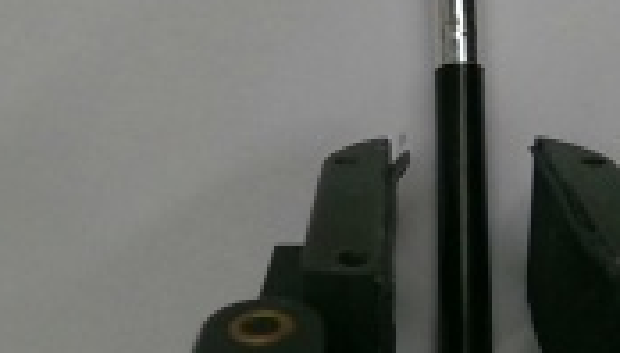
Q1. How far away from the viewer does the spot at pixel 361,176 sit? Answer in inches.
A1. 3.5 inches

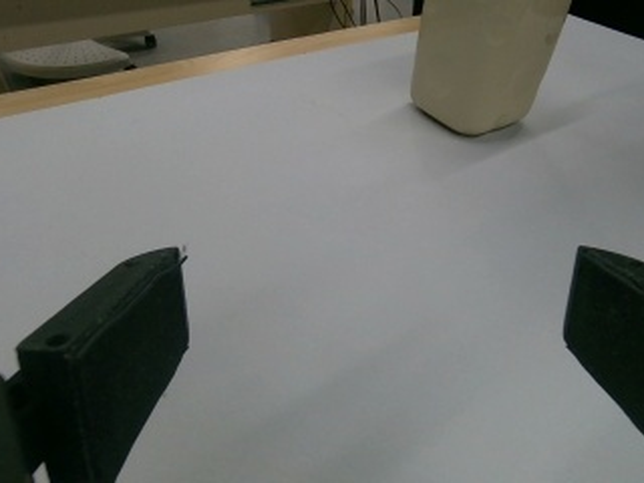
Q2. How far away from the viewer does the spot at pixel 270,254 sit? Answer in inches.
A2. 9.6 inches

